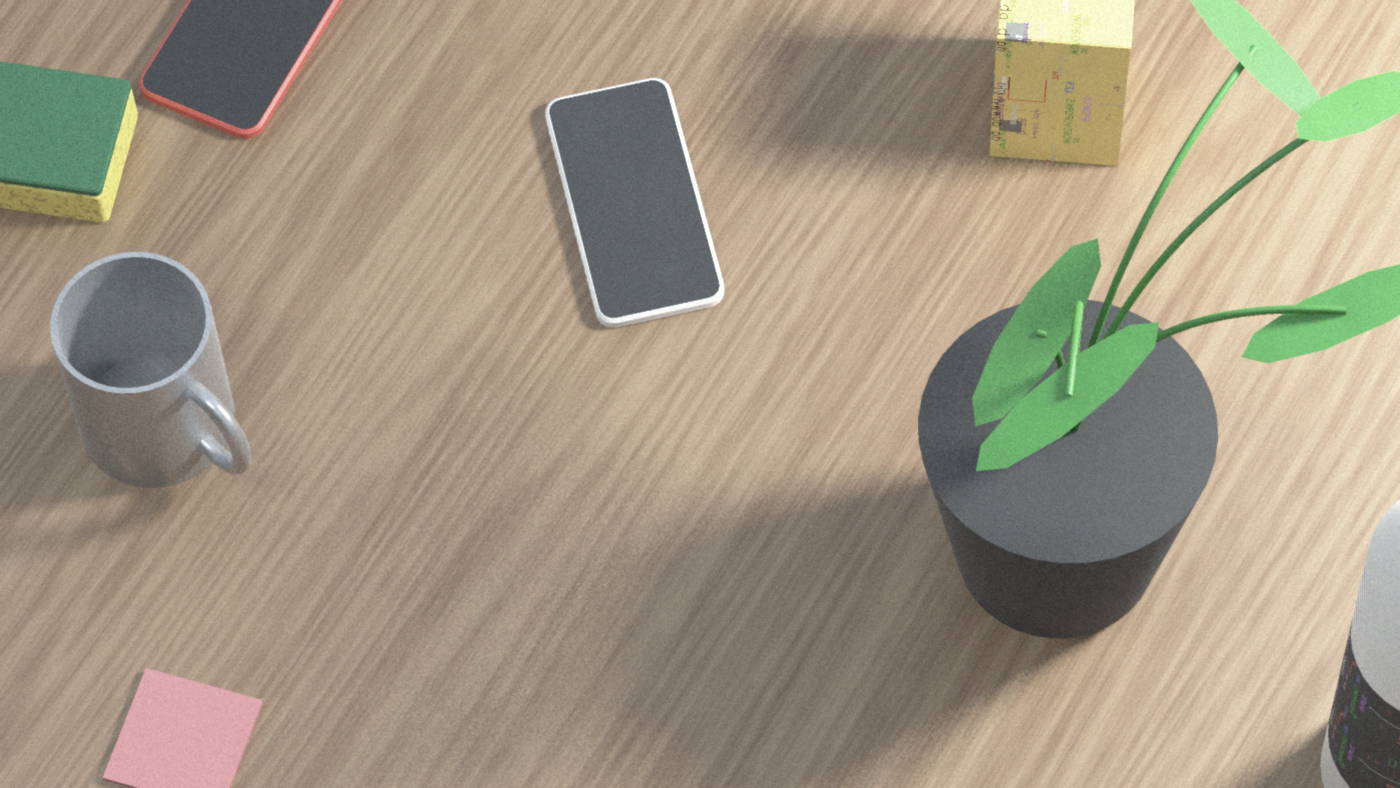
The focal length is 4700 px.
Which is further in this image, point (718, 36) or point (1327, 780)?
point (718, 36)

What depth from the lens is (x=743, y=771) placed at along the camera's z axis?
2.37m

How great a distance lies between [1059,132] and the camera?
2.51 m

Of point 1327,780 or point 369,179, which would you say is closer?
point 1327,780

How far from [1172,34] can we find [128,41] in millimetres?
574

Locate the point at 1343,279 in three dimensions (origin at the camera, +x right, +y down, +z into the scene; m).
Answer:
(0.342, -0.061, 2.498)

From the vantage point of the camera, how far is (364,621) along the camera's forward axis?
2.42 metres

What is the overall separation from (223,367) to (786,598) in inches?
12.38

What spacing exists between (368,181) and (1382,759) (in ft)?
2.13

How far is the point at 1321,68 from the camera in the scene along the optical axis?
2.56 metres

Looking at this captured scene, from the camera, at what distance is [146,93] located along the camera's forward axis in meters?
2.56

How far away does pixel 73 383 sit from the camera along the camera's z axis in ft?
7.81

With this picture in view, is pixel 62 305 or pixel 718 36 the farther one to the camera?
pixel 718 36

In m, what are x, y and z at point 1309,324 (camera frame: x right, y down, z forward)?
(0.283, -0.032, 2.183)

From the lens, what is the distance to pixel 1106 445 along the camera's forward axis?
7.564 feet

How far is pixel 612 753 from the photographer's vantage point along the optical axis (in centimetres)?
237.9

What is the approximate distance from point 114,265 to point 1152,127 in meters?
0.57
